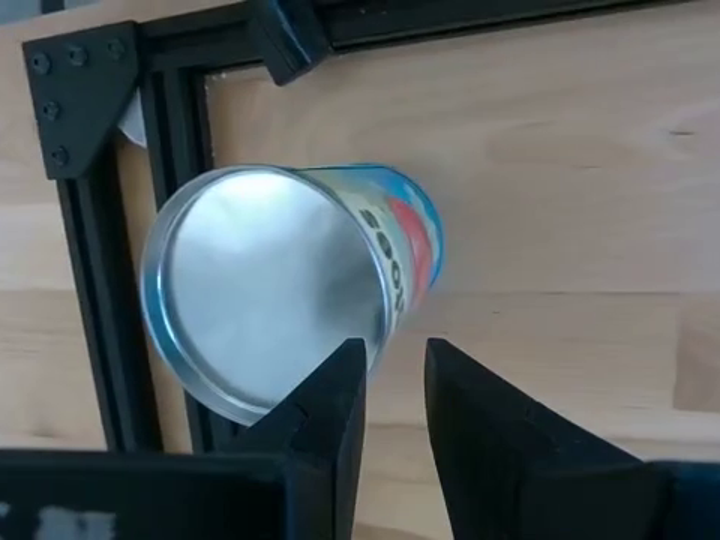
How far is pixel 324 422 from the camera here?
0.218ft

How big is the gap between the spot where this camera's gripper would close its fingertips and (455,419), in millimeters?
29

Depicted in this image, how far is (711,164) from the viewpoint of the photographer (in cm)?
17.1

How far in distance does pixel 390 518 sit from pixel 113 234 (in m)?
0.20

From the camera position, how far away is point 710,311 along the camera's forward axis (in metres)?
0.18

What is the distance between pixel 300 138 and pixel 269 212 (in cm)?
10.3

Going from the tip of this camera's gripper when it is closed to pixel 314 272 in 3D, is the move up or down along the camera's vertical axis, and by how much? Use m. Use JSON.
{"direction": "up", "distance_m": 0.020}

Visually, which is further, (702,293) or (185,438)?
(185,438)

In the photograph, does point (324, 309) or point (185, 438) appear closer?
point (324, 309)

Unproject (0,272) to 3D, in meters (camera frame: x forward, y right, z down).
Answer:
(0.276, -0.211, 0.001)

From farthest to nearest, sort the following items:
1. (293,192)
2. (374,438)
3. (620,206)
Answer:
(374,438), (620,206), (293,192)

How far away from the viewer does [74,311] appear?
26.5 centimetres

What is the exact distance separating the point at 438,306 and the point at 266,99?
0.383ft

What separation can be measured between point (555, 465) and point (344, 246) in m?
0.07

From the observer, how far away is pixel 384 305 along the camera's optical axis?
0.12 meters

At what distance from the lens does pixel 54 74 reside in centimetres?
21.1

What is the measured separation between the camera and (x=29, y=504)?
0.04 m

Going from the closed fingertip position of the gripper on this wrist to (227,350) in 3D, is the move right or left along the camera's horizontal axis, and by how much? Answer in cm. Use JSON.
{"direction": "left", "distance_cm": 4.2}

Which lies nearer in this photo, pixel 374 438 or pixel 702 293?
pixel 702 293

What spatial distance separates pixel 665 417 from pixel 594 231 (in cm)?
8.0

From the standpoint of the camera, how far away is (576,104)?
178mm

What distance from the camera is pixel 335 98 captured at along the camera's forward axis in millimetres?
202

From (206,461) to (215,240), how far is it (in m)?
0.09

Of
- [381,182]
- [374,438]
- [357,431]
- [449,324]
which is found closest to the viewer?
[357,431]

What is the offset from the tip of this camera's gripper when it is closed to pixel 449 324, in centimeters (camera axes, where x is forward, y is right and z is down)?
(10.0, 3.1, 0.3)

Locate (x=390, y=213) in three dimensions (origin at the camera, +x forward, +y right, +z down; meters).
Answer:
(0.137, 0.008, -0.016)

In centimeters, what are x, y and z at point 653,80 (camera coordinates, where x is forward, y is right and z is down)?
(17.0, 10.2, -6.6)
